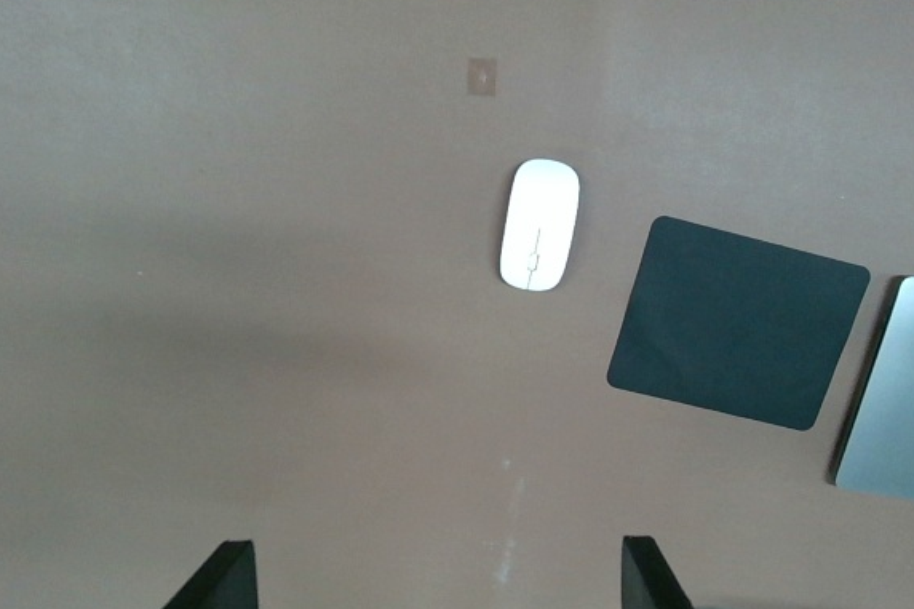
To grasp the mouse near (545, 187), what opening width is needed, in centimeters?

5.7 cm

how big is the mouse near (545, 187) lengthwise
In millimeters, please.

113 mm

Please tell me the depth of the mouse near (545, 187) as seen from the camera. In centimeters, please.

53.0 cm

